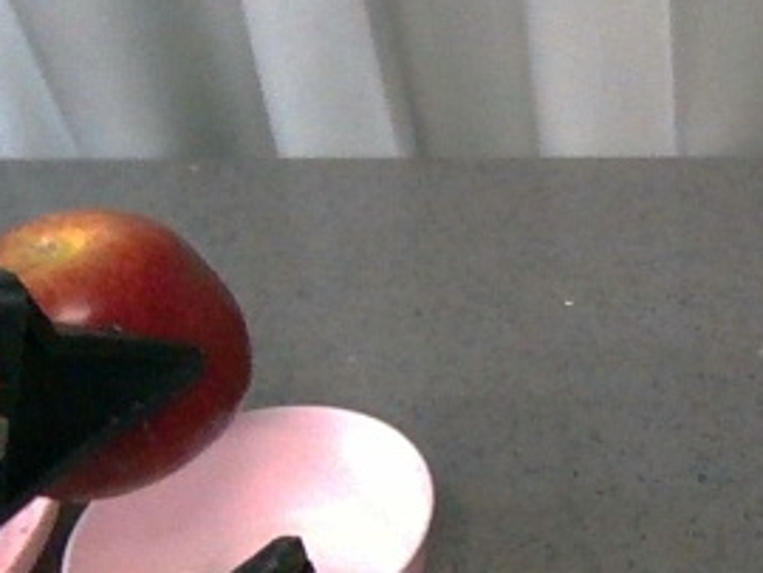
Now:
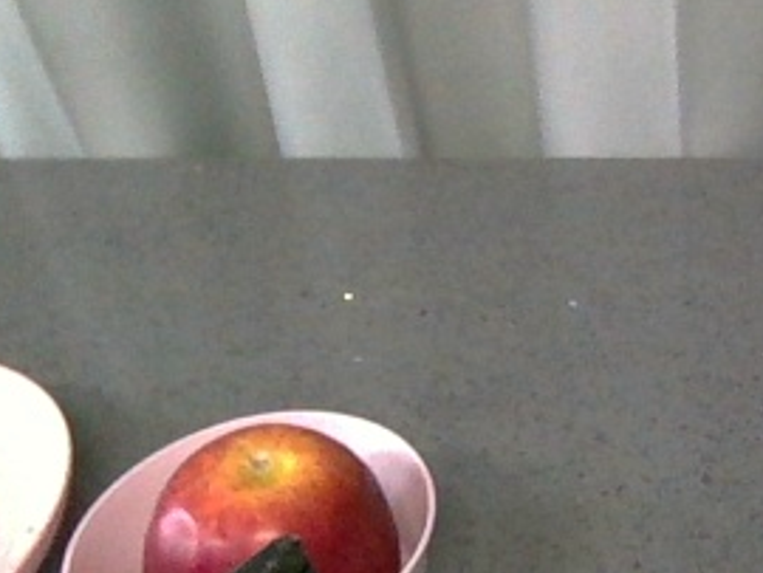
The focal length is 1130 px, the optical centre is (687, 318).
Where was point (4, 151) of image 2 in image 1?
[0, 151]
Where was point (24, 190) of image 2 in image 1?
[19, 191]
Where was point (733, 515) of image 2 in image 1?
[728, 513]
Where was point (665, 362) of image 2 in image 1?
[661, 361]
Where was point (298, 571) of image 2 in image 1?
on the gripper
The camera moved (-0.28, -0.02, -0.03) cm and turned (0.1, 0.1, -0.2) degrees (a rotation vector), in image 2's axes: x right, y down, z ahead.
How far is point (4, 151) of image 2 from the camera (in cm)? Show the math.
In image 1: (0, 151)
Lens distortion: too large to triangulate
Depth by eye: about 75.5 cm
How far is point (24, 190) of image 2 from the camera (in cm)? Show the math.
In image 1: (19, 191)
Lens distortion: too large to triangulate
Depth by eye: about 71.0 cm
